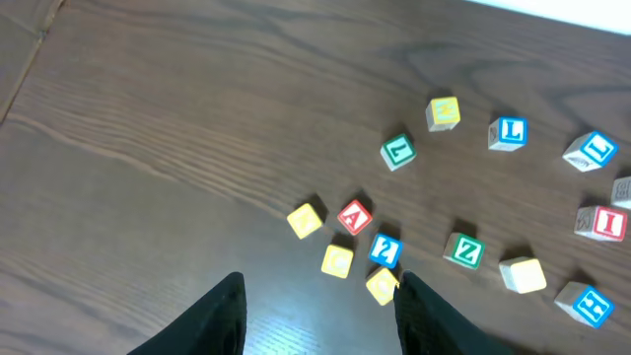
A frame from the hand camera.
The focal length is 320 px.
| end effector to the wooden cube near (520, 269) axial | 18.9 cm |
| the block near (579, 300) vs the yellow-faced cube near (306, 222) closer to fingers | The yellow-faced cube |
